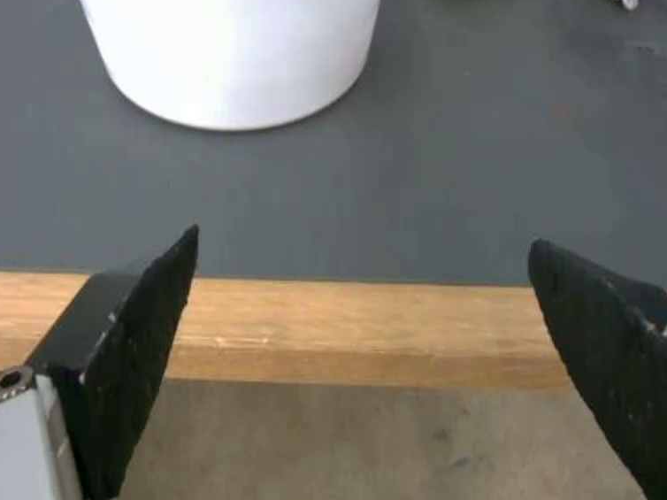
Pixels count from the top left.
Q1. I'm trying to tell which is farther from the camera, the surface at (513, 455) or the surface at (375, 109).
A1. The surface at (513, 455), by depth.

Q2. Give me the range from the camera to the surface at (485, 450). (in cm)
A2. I'd estimate 93.5 centimeters.

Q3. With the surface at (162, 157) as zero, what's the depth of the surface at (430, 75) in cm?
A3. Roughly 8.2 centimeters.

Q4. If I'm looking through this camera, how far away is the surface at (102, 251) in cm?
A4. Somewhere near 19.5 centimeters.

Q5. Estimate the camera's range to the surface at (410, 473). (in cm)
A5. 90.4 centimeters, roughly.

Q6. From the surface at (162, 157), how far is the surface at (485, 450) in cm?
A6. They're about 89.5 centimeters apart.

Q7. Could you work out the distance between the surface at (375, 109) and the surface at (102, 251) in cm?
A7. Roughly 17.6 centimeters.

